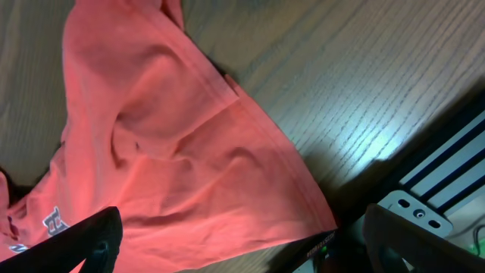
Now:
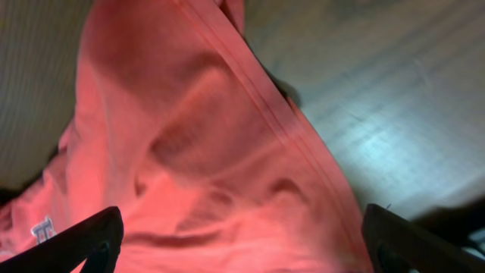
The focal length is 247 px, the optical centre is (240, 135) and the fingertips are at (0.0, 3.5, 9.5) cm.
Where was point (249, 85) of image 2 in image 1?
[193, 67]
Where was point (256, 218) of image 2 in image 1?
[224, 187]
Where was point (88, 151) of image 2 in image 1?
[77, 133]
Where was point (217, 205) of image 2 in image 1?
[188, 177]
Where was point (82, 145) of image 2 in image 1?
[73, 128]
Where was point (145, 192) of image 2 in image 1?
[125, 166]
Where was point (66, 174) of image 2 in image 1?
[65, 158]
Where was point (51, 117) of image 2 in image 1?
[55, 119]
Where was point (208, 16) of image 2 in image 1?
[153, 18]
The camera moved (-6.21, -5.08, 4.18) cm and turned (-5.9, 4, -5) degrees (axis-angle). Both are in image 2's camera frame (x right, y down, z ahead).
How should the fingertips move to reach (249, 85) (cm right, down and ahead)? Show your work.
Match in image 1: (193, 67)
Lens distortion: small
Corrected for the turn = (193, 67) rotated by (5.9, -4, 5) degrees = (180, 33)
Shift in x = 180 - 249 = -69 px
Pixels from centre = 180 - 240 = -60 px
Depth = (focal length * move right - pixels from centre * move ahead) / shift = (247 * (-6.21) - (-60) * 4.18) / (-69) = (-1533.87 - (-250.8)) / (-69) = -1283.07 / (-69) = 18.6 cm
Right of the camera = (x - centre x) * depth / focal length = (249 - 240) * 18.6 / 247 = 0.7 cm
Down from the camera = (y - centre y) * depth / focal length = (85 - 135) * 18.6 / 247 = -3.8 cm
From the fingertips = (right, down, depth) - fingertips = (0.7, -3.8, 18.6) - (0.0, 3.5, 9.5) = (0.7, -7.3, 9.1) cm
Would closing now pinch that exact spot? no
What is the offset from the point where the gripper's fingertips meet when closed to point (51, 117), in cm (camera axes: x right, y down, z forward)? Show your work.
Match in image 1: (55, 119)
Lens distortion: small
Corrected for the turn = (55, 119) rotated by (5.9, -4, 5) degrees = (27, 73)
Shift in y = 73 - 117 = -44 px
Pixels from centre = 73 - 135 = -62 px
Depth = (focal length * move down - pixels from centre * move ahead) / shift = (247 * (-5.08) - (-62) * 4.18) / (-44) = (-1254.76 - (-259.16)) / (-44) = -995.6 / (-44) = 22.6 cm
Right of the camera: about -17.5 cm
Down from the camera: about -1.6 cm
From the fingertips = (right, down, depth) - fingertips = (-17.5, -1.6, 22.6) - (0.0, 3.5, 9.5) = (-17.5, -5.1, 13.1) cm
Would closing now pinch that exact spot? no
